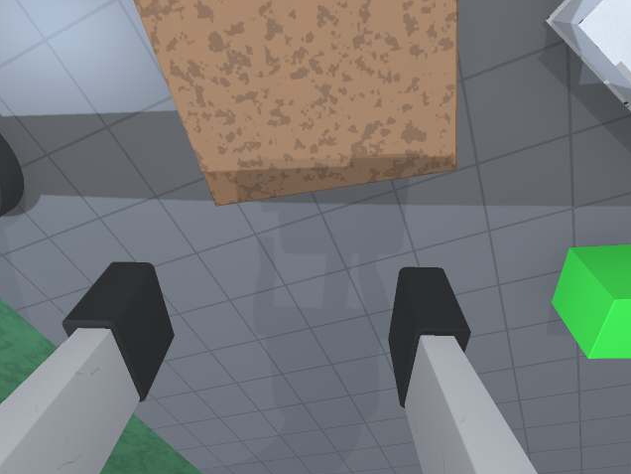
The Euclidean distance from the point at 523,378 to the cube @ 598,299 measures 140 mm.
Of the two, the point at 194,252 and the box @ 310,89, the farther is the point at 194,252.
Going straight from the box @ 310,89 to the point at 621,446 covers 486 mm.
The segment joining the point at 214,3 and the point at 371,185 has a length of 148 mm.
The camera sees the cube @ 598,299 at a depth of 217 mm.
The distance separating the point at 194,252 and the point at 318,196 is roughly 106 mm.
